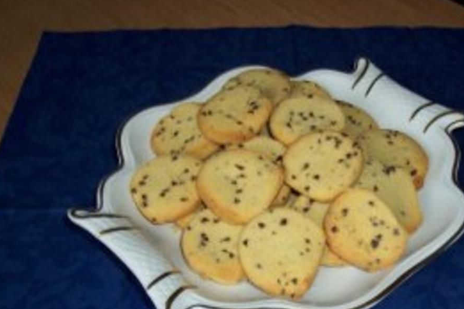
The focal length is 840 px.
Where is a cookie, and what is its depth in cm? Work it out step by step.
Location: (281, 251)
Endpoints: (274, 209), (289, 297)
Size in the image = √((289 − 274)² + (297 − 209)²) = 89 px
Physical size ≈ 5.9 cm
Distance = focal length × physical size ÷ size in the image = 840 × 5.9 ÷ 89 = 55.7 cm
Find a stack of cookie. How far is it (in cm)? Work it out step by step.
Location: (279, 184)
Endpoints: (138, 169), (415, 197)
Size in the image = √((415 − 138)² + (197 − 169)²) = 278 px
Physical size ≈ 19.3 cm
Distance = focal length × physical size ÷ size in the image = 840 × 19.3 ÷ 278 = 58.3 cm
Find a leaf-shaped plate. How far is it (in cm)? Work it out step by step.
Location: (329, 281)
Endpoints: (112, 250), (455, 168)
Size in the image = √((455 − 112)² + (250 − 168)²) = 353 px
Physical size ≈ 23.9 cm
Distance = focal length × physical size ÷ size in the image = 840 × 23.9 ÷ 353 = 56.9 cm
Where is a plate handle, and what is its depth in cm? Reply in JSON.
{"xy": [141, 262], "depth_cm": 53.3}
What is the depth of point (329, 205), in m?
0.58
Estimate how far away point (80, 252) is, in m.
0.64
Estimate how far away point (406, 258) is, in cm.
55.1
